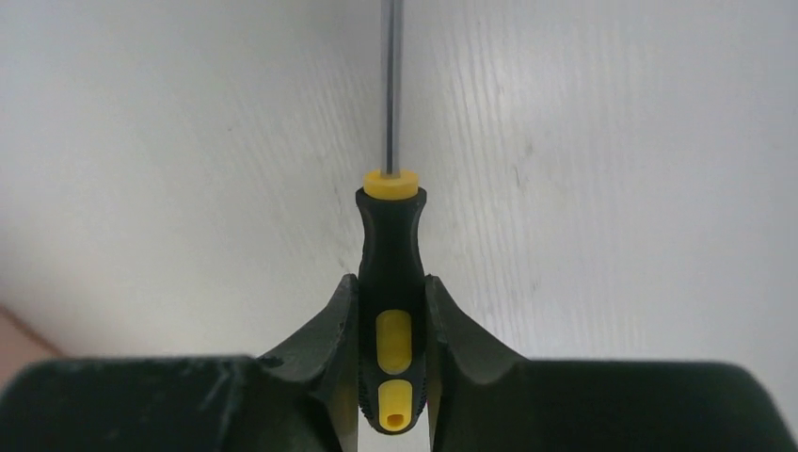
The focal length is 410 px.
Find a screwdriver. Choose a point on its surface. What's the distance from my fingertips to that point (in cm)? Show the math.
Where the fingertips would meet: at (396, 278), depth ≈ 14.9 cm
Screwdriver: at (391, 197), depth ≈ 12.6 cm
Ahead = object depth - fingertip depth = 12.6 - 14.9 = -2.3 cm
Right of the fingertips ≈ -0.1 cm
Down from the fingertips ≈ -2.8 cm
Total distance = √(ahead² + right² + down²) = √((-2.3)² + (-0.1)² + (-2.8)²) = 3.6 cm
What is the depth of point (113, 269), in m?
0.221
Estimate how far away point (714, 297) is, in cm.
22.8
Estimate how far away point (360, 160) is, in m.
0.190
